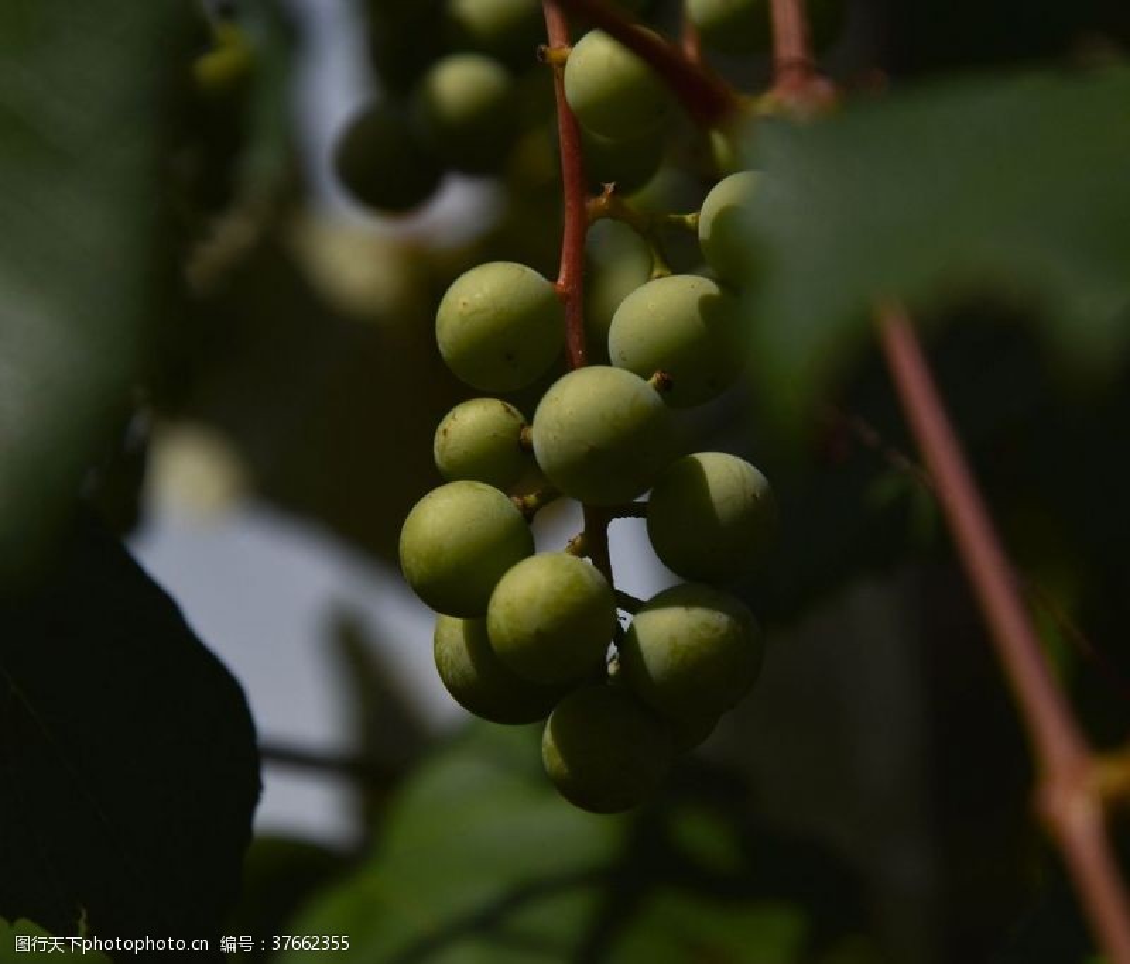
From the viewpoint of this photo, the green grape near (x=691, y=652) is eleven inches away.
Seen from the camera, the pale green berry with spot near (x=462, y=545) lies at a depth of eleven inches.
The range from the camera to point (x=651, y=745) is eleven inches.
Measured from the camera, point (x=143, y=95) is eleven inches away.
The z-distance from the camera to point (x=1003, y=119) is ten inches.
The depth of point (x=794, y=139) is ten inches.
